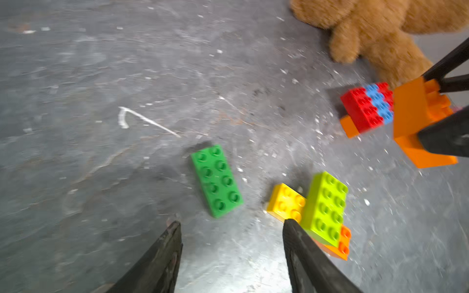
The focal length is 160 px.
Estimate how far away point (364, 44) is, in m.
0.332
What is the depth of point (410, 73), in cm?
29.7
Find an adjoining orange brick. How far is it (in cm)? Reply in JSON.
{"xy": [287, 203], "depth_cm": 17.9}
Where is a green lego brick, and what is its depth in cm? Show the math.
Position in the image: (220, 190)
Endpoints: (201, 187), (232, 174)
Size in the image = √((232 - 201)² + (187 - 174)²) = 34 px
Physical size ≈ 3.3 cm
Distance = focal length · physical size / size in the image = 160 · 3.3 / 34 = 15.5 cm
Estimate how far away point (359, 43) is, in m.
0.327
